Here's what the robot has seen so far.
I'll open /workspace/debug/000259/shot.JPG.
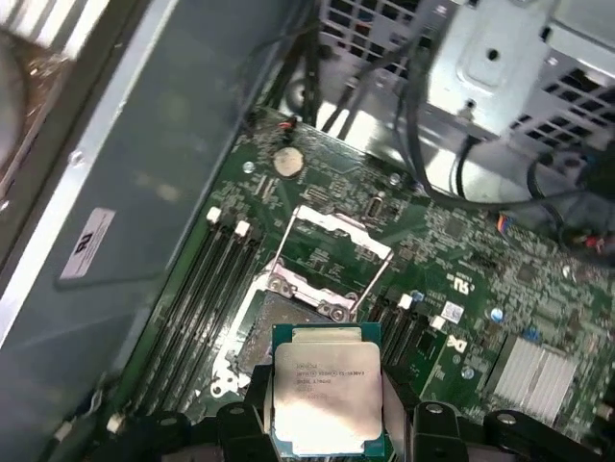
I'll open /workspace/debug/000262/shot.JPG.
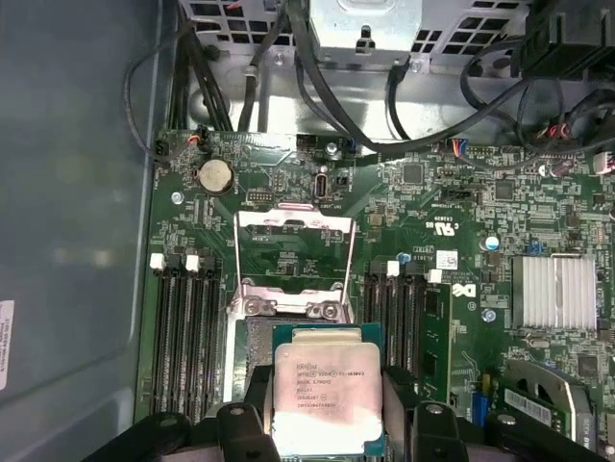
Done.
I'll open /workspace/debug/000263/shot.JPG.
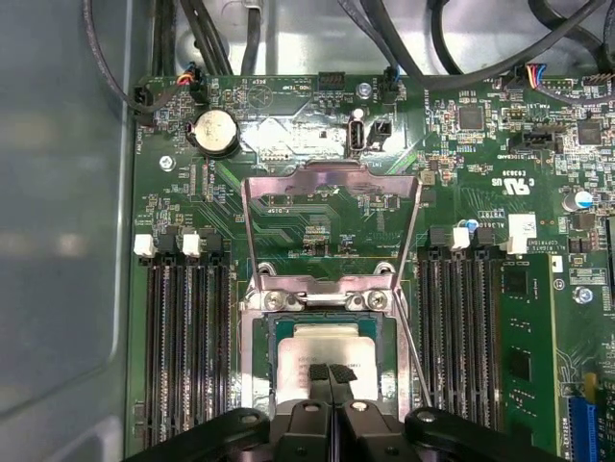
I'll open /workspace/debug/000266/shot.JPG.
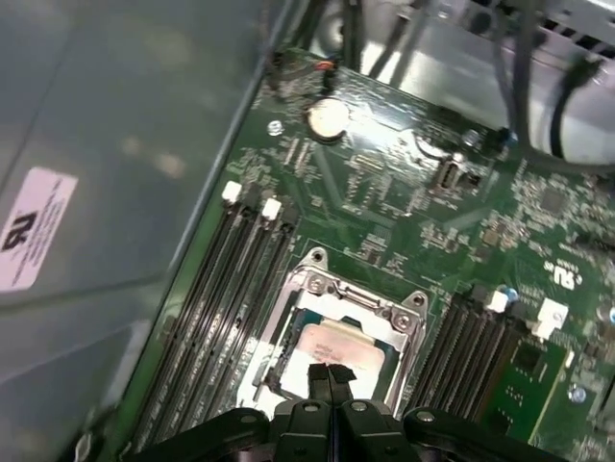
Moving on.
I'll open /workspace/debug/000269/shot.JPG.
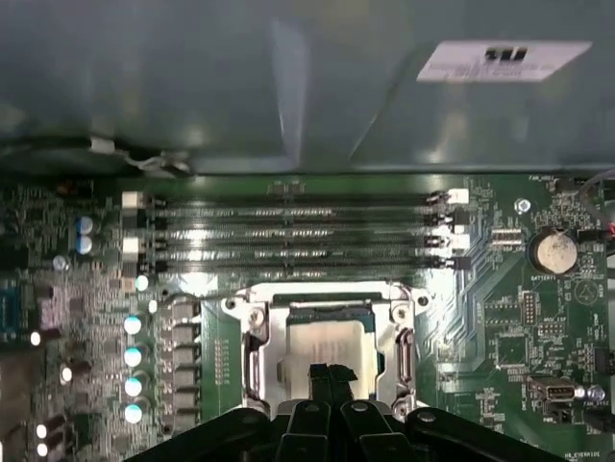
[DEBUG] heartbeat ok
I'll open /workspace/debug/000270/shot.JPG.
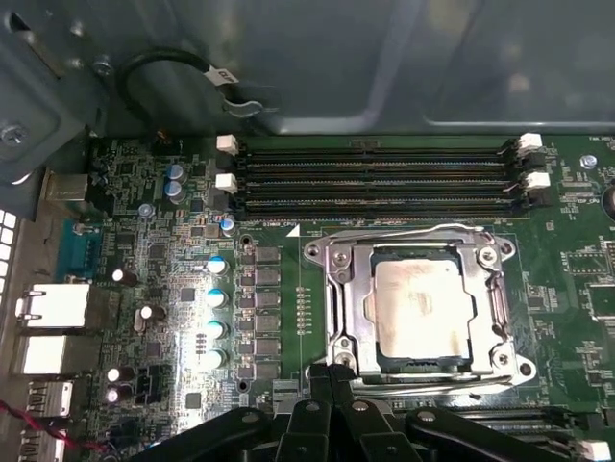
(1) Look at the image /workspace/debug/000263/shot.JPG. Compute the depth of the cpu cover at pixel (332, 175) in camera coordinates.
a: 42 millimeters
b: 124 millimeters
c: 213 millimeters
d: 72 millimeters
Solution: b: 124 millimeters
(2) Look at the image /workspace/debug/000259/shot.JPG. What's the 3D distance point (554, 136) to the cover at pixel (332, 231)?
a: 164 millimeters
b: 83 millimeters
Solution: a: 164 millimeters
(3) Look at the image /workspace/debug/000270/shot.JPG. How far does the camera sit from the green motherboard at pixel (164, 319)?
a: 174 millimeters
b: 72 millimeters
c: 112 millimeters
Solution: a: 174 millimeters
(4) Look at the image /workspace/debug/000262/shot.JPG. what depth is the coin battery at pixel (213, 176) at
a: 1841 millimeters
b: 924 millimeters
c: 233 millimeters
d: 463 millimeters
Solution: c: 233 millimeters
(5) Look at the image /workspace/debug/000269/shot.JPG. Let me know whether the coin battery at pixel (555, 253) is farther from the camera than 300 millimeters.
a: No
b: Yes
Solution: a: No
